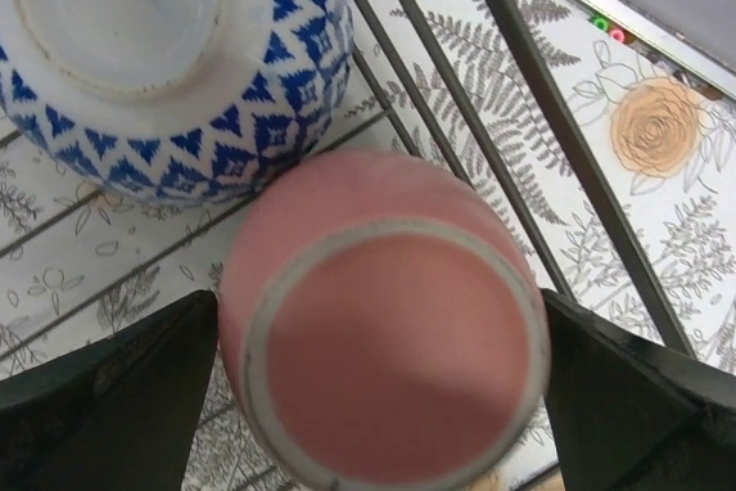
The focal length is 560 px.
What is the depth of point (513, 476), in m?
0.254
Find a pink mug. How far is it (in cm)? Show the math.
Location: (383, 324)
Opposite edges: (236, 398), (522, 255)
Size in pixels = √((522 − 236)² + (398 − 255)²) = 320 px
Real size ≈ 6.0 cm
Distance = focal length × real size / size in pixels = 560 × 6.0 / 320 = 10.5 cm
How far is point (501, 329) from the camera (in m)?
0.102
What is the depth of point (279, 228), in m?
0.114
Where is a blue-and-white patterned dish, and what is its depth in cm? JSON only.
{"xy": [159, 32], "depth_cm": 13.3}
